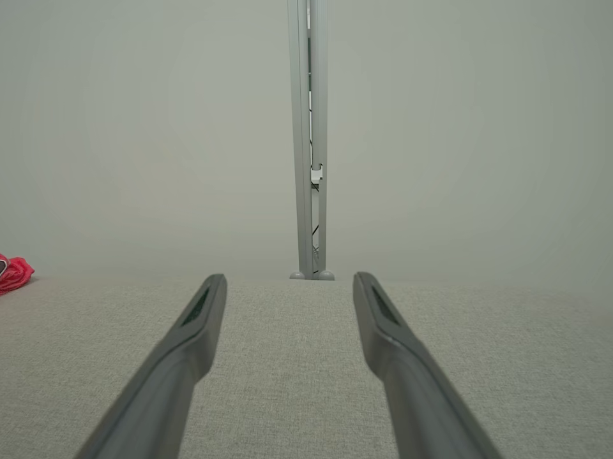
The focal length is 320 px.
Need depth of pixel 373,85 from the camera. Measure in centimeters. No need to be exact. ~63 cm
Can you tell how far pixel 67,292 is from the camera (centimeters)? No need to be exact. ~45 cm
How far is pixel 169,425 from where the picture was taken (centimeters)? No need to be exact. ~6 cm
